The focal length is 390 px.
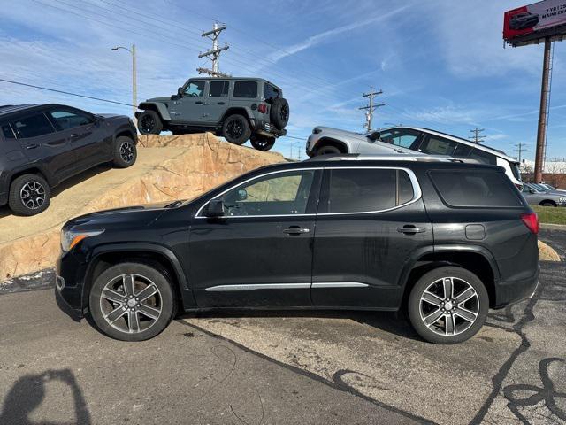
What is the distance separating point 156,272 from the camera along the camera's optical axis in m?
3.68

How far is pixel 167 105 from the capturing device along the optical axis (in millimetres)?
12227

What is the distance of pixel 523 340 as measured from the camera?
3834 mm

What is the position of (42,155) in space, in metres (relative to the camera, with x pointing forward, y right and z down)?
(7.05, -4.34, -1.03)

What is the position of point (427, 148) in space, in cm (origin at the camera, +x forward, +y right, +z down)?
(912, 339, -150)

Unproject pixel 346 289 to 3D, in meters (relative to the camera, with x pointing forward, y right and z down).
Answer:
(3.63, 0.59, 0.72)

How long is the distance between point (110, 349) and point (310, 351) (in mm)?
1838

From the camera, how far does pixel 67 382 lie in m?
3.05

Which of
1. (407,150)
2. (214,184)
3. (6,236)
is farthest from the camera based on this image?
(214,184)

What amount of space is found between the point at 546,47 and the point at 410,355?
1661 inches

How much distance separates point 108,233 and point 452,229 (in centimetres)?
318

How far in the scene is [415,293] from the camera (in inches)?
145

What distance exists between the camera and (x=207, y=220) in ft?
12.1

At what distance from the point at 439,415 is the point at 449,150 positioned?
290 inches

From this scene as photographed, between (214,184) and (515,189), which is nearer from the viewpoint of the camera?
(515,189)

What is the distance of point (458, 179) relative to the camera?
3.83 meters

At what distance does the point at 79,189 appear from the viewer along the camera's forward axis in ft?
27.4

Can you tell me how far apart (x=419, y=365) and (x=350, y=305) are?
0.77 meters

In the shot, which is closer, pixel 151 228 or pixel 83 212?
pixel 151 228

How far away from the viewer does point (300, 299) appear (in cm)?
366

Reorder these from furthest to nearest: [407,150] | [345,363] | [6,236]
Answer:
[407,150], [6,236], [345,363]

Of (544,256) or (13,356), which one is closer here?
(13,356)

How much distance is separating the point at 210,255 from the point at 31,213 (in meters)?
5.12
